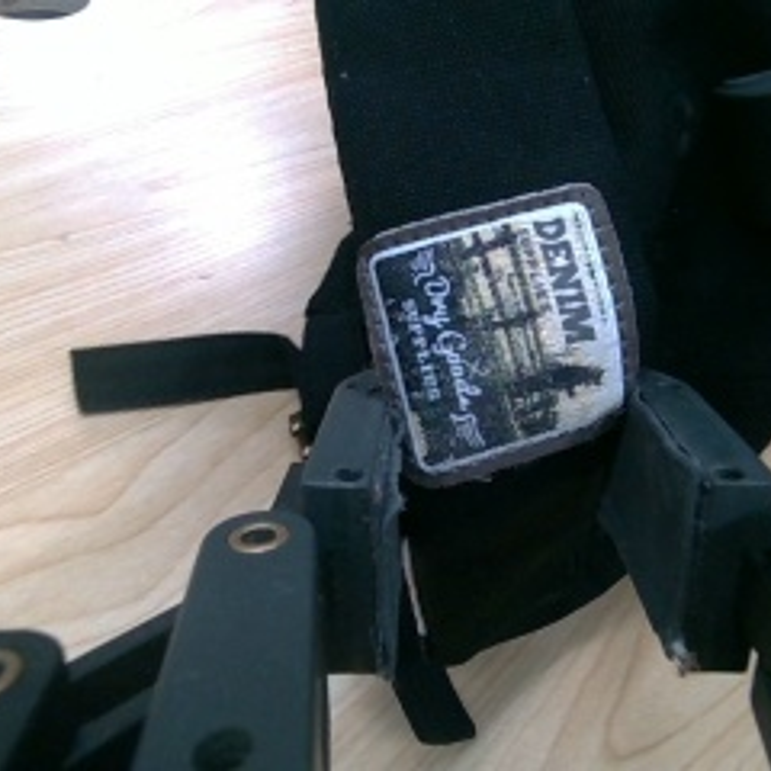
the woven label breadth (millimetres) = 29
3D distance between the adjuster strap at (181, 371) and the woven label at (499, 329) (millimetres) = 138
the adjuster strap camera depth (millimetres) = 191
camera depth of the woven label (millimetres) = 76
